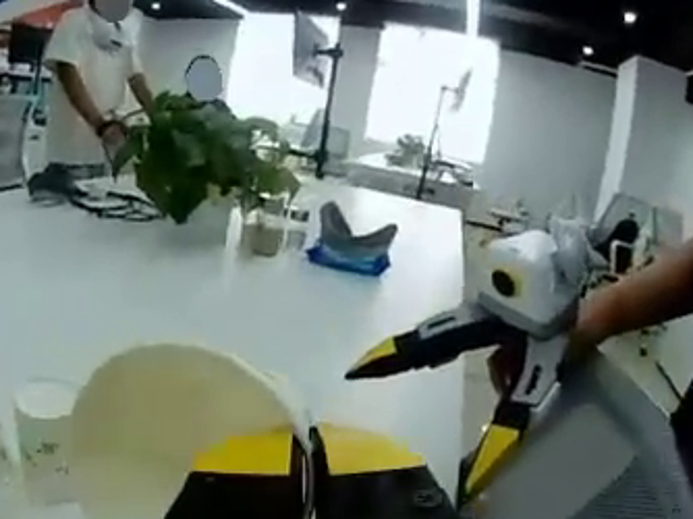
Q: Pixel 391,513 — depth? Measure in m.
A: approx. 0.07 m
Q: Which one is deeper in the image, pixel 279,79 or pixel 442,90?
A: pixel 279,79
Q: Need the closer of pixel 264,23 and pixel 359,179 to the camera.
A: pixel 359,179
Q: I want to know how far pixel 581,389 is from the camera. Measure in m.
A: approx. 0.34 m
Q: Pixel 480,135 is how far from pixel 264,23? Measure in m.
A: approx. 3.32 m
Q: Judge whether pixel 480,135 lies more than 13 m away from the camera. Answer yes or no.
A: no
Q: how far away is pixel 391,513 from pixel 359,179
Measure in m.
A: approx. 3.78 m
